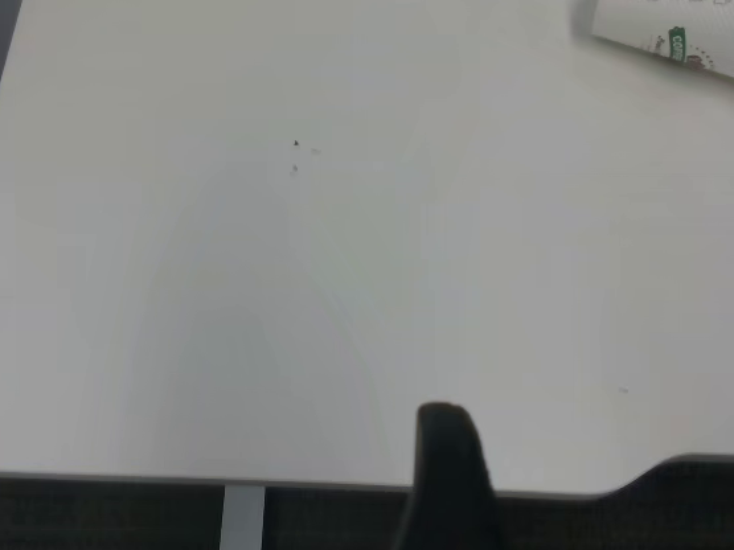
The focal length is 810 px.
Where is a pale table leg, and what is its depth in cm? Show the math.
Location: (241, 536)
Edge pixels: (221, 533), (262, 536)
Span in pixels = sqrt((262 - 221)^2 + (536 - 533)^2) = 41 px
True span: about 5.9 cm
Distance from the camera = focal length * true span / span in pixels = 810 * 5.9 / 41 = 116.6 cm
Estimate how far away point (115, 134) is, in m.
0.574
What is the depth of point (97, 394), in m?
0.488
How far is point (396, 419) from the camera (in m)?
0.479
